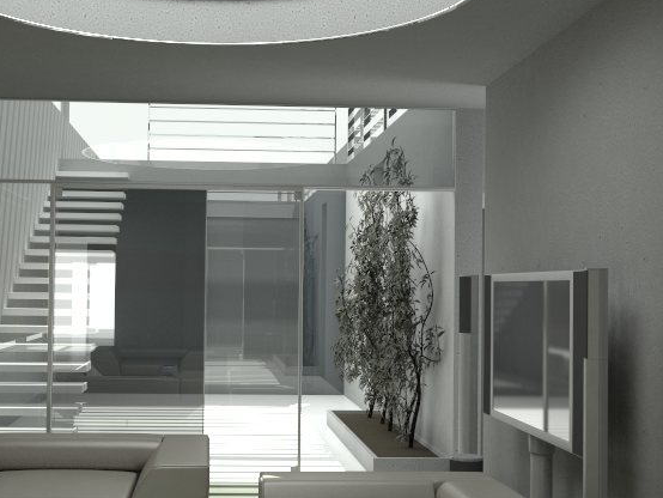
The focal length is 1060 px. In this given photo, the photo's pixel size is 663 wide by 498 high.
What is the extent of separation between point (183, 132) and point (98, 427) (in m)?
2.18

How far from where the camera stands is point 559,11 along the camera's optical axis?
16.7 ft

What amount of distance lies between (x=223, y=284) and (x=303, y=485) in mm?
3236

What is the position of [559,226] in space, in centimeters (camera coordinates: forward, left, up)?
(547, -115, 11)

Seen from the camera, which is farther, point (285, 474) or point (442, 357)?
point (442, 357)

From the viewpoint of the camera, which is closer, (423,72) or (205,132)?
(423,72)

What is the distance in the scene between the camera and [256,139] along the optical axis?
25.0 ft

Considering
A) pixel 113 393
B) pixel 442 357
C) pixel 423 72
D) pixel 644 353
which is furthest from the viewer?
pixel 442 357

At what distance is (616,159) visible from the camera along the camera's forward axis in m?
4.73

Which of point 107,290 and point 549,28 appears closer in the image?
point 549,28

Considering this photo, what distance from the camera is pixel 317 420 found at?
11.1 m

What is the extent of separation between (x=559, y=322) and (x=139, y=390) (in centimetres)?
361

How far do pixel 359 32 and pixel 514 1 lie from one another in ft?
2.94

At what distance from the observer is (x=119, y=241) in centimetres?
743

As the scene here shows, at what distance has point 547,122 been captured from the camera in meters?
5.69

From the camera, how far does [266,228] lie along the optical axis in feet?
24.8

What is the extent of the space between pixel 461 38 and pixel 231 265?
2.62 m

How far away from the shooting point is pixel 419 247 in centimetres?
902

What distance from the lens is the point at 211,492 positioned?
707 centimetres

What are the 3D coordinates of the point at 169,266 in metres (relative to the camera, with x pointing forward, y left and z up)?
(7.46, 1.15, -0.12)

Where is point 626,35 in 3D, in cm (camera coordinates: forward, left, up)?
(465, -126, 91)

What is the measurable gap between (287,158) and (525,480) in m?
2.91

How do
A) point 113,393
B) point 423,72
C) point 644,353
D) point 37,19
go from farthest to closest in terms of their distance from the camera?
1. point 113,393
2. point 423,72
3. point 37,19
4. point 644,353
